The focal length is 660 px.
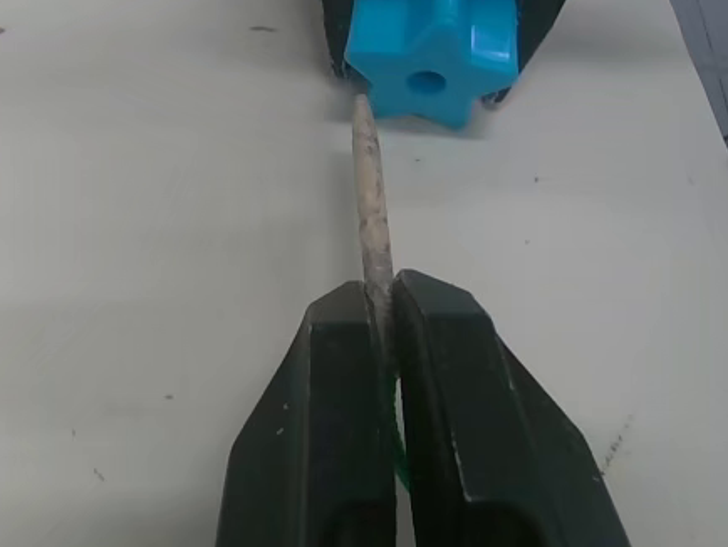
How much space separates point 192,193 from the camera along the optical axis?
0.424 ft

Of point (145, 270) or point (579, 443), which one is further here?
point (145, 270)

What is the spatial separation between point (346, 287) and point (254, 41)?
0.081m

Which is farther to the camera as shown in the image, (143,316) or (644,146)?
(644,146)

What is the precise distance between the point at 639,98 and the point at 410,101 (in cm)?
5.8

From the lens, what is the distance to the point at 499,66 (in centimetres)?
12.7

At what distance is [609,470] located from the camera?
115mm

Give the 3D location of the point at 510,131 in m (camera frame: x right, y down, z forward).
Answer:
(0.032, -0.032, 0.146)

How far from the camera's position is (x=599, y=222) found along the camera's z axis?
13.8 cm

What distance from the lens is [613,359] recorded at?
0.125m

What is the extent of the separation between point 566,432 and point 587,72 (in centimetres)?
11.4

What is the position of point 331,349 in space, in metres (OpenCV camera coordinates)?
(-0.004, 0.008, 0.074)

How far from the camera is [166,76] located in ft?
0.465

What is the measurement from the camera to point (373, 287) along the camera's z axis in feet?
0.344

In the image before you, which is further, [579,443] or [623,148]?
[623,148]

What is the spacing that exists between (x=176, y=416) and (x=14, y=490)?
0.027 meters

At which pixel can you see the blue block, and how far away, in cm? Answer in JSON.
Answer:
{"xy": [433, 46], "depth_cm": 12.5}

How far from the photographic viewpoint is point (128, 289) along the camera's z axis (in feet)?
0.390
